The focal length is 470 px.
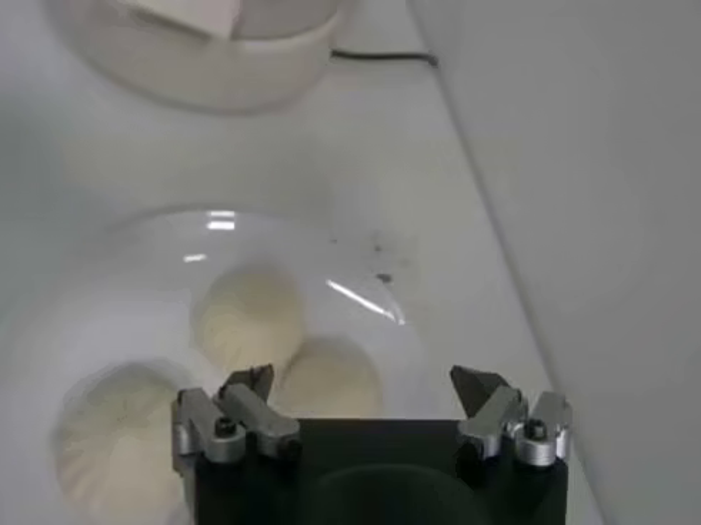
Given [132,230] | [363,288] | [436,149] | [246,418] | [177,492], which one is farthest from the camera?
[436,149]

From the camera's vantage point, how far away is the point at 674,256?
0.327 metres

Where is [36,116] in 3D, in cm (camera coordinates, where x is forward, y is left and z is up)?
(35.5, 24.4, 11.3)

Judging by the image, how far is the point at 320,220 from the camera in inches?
15.99

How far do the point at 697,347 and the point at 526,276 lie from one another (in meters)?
0.160

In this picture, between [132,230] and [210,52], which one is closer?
[132,230]

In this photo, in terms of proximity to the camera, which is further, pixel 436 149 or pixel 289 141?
pixel 436 149

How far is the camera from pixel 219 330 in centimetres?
34.1

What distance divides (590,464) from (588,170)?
0.827ft

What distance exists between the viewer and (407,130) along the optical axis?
48.4cm

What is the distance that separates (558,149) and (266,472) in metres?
0.370

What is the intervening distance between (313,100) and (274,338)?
23.9cm

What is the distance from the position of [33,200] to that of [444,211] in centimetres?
34.8

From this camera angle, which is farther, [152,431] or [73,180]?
[73,180]

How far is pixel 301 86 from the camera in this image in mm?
457

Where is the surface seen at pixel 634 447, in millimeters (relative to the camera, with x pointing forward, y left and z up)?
(373, -226, -147)

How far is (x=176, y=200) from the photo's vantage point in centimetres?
36.8

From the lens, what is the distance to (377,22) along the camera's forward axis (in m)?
0.529

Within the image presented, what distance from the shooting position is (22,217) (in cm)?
32.6

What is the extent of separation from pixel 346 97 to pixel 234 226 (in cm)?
19.2

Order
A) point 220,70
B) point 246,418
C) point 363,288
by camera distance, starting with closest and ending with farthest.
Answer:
point 246,418
point 363,288
point 220,70

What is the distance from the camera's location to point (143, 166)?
0.371 metres

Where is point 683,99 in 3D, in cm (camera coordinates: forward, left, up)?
(31.6, -22.3, 11.0)
